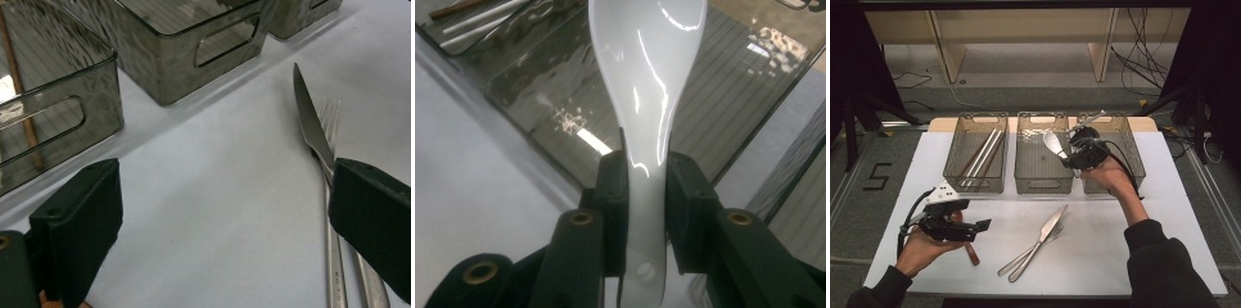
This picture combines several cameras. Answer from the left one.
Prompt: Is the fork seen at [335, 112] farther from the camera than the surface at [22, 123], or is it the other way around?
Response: Probably the fork seen at [335, 112].

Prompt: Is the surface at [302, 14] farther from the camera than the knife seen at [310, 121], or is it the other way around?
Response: Probably the surface at [302, 14].

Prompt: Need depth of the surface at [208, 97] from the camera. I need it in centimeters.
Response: Roughly 28.1 centimeters.

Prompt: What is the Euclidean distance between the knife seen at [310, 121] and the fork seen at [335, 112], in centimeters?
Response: Best guess: 5.6 centimeters.

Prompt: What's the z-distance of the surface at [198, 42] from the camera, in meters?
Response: Roughly 0.231 meters from the viewpoint.

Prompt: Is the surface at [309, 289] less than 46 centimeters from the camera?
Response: Yes

